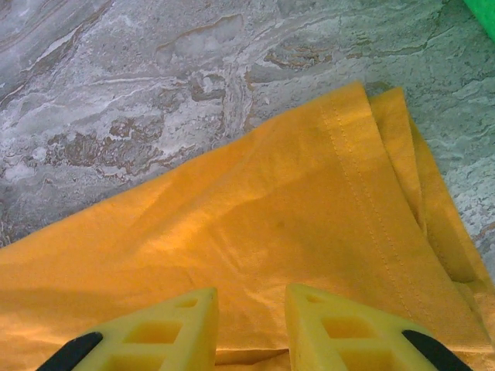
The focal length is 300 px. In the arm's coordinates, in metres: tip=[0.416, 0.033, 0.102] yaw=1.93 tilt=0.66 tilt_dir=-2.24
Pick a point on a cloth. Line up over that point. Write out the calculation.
Cloth: at (329, 199)
Going straight down, the gripper lands at: (301, 266)
Gap right in the image ≈ 0.015 m
Gap up in the image ≈ 0.035 m
Image right, in the arm's axes = (cos(yaw), sin(yaw)) = (cos(1.93), sin(1.93)) = (-0.352, 0.936)
Image up, in the arm's axes = (-sin(yaw), cos(yaw)) = (-0.936, -0.352)
Move = gap right × image right + gap up × image up = 0.015 × (-0.352, 0.936) + 0.035 × (-0.936, -0.352) = (-0.038, 0.002) m
New position = tip + move = (0.416, 0.033) + (-0.038, 0.002) = (0.378, 0.035) m
Distance to move = √((-0.038)² + 0.002²) = 0.038 m
Lined up before moving (within 0.02 m)? 0.038 ≥ 0.02, so no
